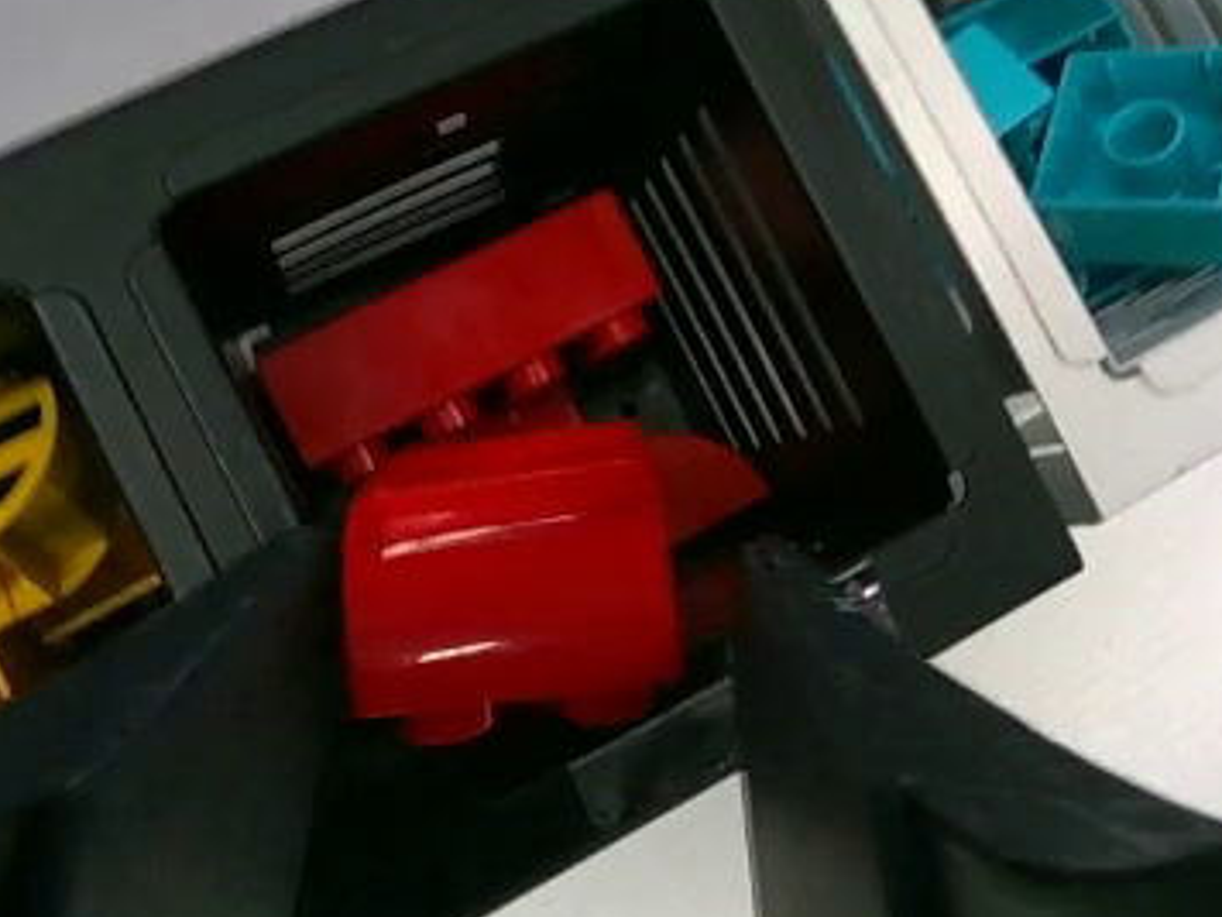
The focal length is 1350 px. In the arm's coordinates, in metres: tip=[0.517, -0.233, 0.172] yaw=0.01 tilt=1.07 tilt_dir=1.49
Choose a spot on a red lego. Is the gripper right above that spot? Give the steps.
Red lego: at (502, 575)
Where the gripper would land: (523, 561)
Offset right in the picture ≈ -0.004 m
Offset up in the picture ≈ -0.002 m
Picture right, in the arm's axes = (cos(yaw), sin(yaw)) = (cos(0.01), sin(0.01)) = (1.000, 0.010)
Picture up, in the arm's axes = (-sin(yaw), cos(yaw)) = (-0.010, 1.000)
Move = offset right * picture right + offset up * picture up = -0.004 * (1.000, 0.010) + (-0.002) * (-0.010, 1.000) = (-0.004, -0.002) m
Goal = tip + move = (0.517, -0.233) + (-0.004, -0.002) = (0.513, -0.235) m
Distance to move = sqrt((-0.004)^2 + (-0.002)^2) = 0.004 m
Lined up (within 0.02 m)? 0.004 < 0.02, so yes
